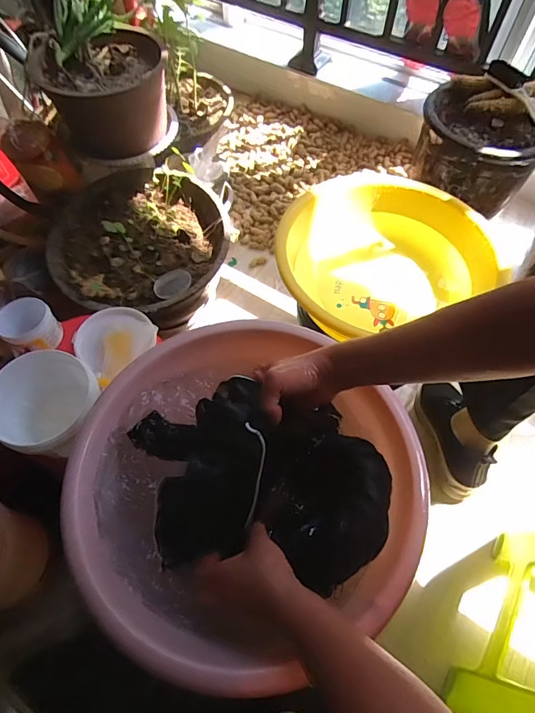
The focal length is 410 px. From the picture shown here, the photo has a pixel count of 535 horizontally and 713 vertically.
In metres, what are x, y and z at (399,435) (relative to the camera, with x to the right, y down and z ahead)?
(0.143, 0.086, 0.447)

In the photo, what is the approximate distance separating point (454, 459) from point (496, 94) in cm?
70.0

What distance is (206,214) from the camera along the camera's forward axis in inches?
33.39

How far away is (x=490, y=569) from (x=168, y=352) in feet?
2.203

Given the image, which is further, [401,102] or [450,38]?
[401,102]

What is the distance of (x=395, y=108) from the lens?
1.165 meters

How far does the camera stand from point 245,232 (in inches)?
41.70

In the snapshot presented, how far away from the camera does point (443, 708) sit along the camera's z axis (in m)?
0.246

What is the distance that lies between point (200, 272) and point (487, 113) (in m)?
0.632

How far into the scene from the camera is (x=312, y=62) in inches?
48.30

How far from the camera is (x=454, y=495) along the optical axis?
740mm

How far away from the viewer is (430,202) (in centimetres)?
69.7

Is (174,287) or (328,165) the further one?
(328,165)

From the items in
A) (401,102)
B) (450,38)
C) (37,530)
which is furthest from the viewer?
(401,102)

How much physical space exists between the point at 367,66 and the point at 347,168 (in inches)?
12.68

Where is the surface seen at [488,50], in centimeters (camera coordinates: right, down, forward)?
(57.9, -79.9, 107.4)

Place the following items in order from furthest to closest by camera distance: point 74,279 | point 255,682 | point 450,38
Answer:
point 450,38 > point 74,279 > point 255,682

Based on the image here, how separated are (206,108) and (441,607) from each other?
1315mm

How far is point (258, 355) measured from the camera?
53.5 cm

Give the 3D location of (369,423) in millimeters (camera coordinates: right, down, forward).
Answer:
(118, 78, 478)

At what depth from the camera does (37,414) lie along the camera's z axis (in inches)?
22.35

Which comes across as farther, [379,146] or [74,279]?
[379,146]

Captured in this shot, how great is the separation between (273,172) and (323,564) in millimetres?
1037
